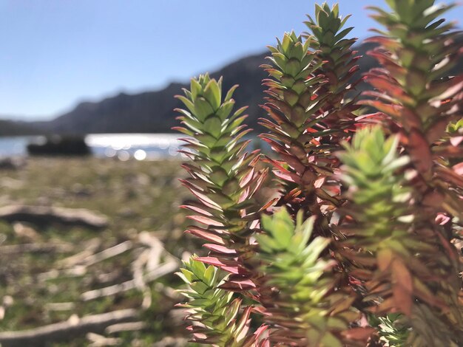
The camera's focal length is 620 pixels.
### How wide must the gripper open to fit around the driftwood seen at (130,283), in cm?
3.6 centimeters

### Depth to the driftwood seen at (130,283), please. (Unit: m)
2.560 meters

